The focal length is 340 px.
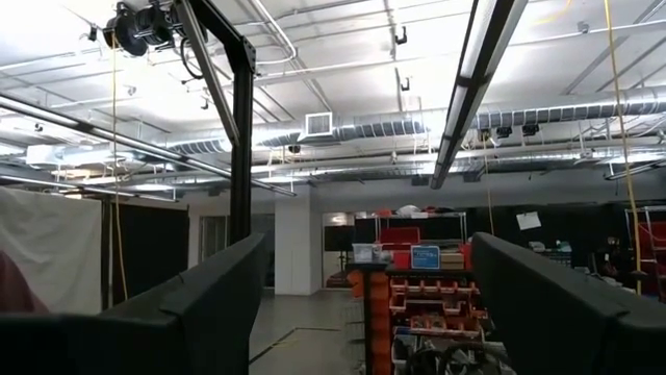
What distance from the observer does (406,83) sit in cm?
403.4

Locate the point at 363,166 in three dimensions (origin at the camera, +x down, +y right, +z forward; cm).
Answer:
(-43.0, 53.5, 576.1)

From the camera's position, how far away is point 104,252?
243.6cm

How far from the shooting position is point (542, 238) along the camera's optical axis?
5458mm

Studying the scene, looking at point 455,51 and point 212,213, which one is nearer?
point 455,51

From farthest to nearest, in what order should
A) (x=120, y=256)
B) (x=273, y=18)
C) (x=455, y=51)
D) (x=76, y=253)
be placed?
(x=455, y=51) → (x=273, y=18) → (x=120, y=256) → (x=76, y=253)

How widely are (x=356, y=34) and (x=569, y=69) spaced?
2485 mm

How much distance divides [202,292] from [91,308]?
9.487 ft

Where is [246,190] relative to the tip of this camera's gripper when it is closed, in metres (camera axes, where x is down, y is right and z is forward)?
(-0.021, -0.203, 0.635)

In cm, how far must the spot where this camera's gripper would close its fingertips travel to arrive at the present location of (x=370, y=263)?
309.8

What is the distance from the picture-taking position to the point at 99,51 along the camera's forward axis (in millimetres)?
3098

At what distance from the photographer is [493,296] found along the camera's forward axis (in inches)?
3.60

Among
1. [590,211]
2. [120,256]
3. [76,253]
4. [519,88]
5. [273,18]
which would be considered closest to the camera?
[76,253]

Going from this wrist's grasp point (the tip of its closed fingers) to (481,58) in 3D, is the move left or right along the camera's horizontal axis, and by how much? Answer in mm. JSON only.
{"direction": "right", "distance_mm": 824}

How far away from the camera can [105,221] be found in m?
2.474

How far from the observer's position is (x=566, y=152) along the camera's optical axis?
5193 mm

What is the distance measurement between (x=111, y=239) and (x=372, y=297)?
2154 millimetres

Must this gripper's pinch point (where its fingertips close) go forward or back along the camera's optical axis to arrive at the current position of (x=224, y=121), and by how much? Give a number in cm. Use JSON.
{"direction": "forward", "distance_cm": 60.6}

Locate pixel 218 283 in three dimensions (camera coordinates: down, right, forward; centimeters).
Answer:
(2.0, -2.5, 7.2)

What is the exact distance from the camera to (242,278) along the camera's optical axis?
84 mm

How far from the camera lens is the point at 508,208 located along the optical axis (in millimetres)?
5602

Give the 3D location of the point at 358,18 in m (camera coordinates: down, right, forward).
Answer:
(-1.580, 0.237, 3.041)

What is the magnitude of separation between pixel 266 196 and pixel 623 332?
253.35 inches

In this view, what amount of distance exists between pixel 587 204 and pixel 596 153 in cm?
83.0

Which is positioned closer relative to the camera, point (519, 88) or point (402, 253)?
point (402, 253)

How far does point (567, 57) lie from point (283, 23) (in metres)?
2.981

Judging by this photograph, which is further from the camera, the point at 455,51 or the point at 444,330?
the point at 455,51
